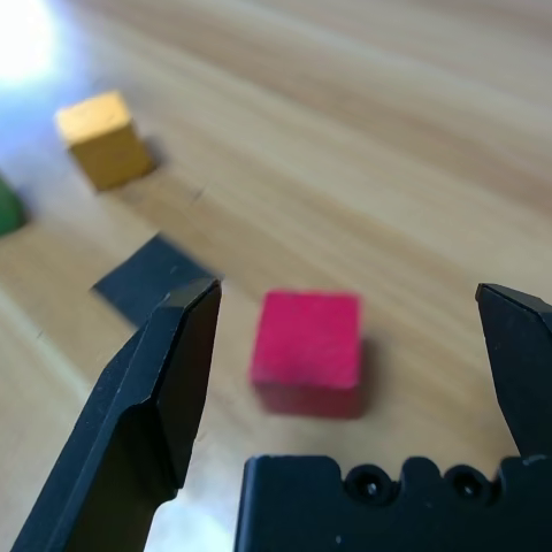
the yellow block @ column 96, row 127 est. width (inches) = 1.6
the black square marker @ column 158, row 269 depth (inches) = 9.8
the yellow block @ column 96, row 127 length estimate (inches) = 2.2
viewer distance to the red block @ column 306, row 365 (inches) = 6.4
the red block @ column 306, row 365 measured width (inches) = 1.5
